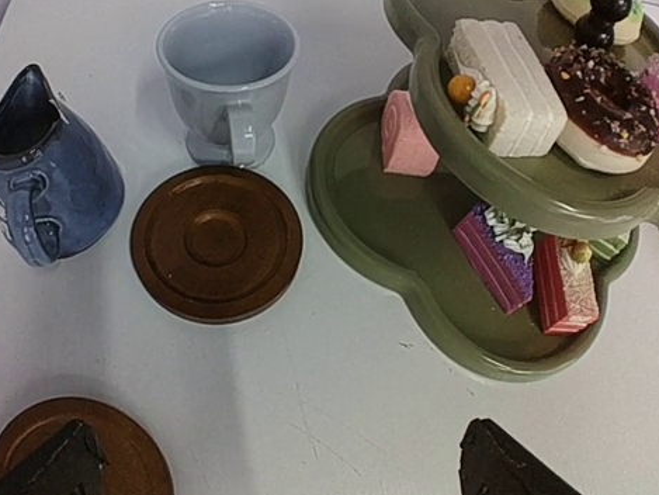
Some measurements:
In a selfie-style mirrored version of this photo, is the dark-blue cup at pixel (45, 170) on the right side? yes
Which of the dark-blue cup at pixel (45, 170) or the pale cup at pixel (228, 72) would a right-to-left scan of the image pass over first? the pale cup
